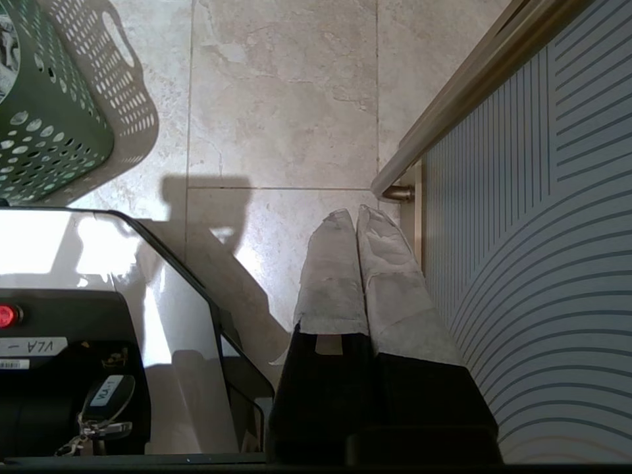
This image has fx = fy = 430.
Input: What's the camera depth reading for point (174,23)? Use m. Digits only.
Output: 0.741
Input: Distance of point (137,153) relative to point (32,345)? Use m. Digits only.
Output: 0.371
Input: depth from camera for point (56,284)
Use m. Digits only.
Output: 0.465
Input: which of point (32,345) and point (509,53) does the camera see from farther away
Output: point (32,345)
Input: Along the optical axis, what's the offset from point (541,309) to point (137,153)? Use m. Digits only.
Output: 0.408
